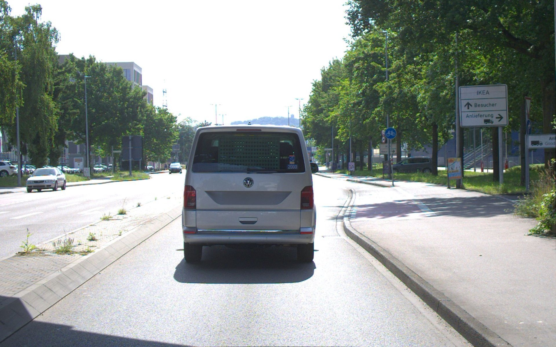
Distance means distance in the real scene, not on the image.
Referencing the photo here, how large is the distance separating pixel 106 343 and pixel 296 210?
4961mm

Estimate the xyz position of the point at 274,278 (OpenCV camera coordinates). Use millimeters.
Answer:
(-17, 1357, 12531)

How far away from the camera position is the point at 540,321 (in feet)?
28.1

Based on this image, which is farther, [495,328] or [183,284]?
[183,284]

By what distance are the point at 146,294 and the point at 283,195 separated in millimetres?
2474

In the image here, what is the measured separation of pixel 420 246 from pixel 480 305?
19.4 ft

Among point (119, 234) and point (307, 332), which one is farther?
point (119, 234)

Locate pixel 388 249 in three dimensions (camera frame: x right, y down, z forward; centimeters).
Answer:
(172, 121, 1518)

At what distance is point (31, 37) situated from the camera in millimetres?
74496

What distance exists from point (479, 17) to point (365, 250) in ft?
71.0

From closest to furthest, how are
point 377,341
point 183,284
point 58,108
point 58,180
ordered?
point 377,341 < point 183,284 < point 58,180 < point 58,108

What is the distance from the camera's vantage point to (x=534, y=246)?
14.8 m

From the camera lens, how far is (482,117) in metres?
34.1

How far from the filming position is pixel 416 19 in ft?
122

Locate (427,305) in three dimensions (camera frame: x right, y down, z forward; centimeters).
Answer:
(158, 141, 1036)

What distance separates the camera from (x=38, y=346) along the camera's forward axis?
805cm

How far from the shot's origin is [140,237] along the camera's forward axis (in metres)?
17.4

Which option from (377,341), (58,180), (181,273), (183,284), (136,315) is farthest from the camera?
(58,180)

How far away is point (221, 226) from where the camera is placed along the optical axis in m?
12.8

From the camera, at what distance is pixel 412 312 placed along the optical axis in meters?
9.87

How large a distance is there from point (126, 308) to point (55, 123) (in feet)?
216

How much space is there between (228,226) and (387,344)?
4875 mm

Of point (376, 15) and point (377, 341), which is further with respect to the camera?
point (376, 15)
